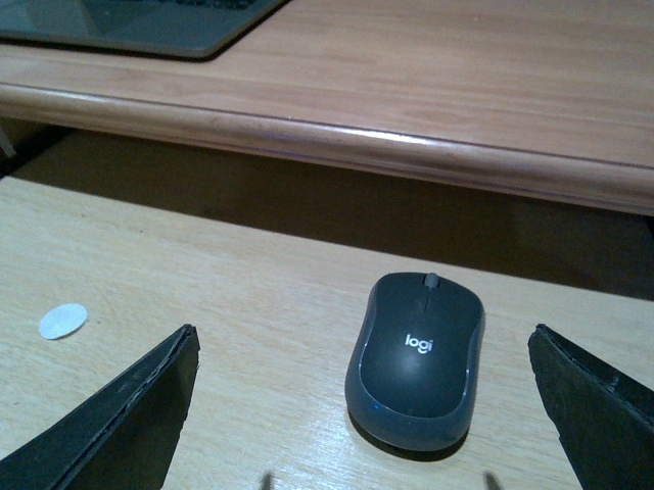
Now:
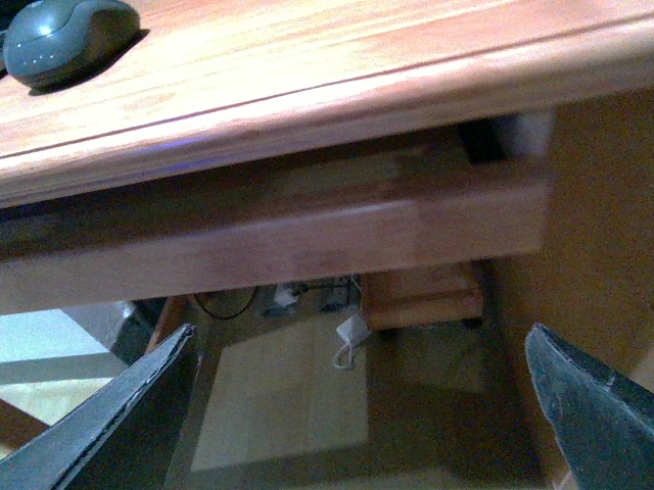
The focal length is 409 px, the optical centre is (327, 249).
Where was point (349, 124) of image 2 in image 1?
[633, 201]
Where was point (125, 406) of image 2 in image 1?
on the gripper
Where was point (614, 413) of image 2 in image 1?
on the gripper
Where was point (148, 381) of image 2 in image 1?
on the gripper
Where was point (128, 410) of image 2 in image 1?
on the gripper
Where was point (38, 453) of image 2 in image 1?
on the gripper
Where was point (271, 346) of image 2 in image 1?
hidden
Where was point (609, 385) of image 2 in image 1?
on the gripper
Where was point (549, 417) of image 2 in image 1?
on the gripper
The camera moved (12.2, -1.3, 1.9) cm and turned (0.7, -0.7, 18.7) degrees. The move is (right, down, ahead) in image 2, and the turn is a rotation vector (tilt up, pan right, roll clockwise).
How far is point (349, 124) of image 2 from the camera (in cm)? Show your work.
In image 1: (633, 201)
Lens distortion: small
With the camera's turn undone = (633, 201) rotated by (-0.7, 0.7, -18.7) degrees = (609, 109)
Parallax in x = 609 - 349 = 260 px
Pixels from centre = 609 - 327 = 282 px
Depth = (focal length · move right - pixels from centre · move ahead) / parallax = (409 · 12.2 - 282 · 1.9) / 260 = (4989.8 - 535.8) / 260 = 4454 / 260 = 17.1 cm
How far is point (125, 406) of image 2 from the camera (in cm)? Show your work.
In image 1: it moves with the camera, so can't triangulate
Estimated depth ≈ 7.1 cm
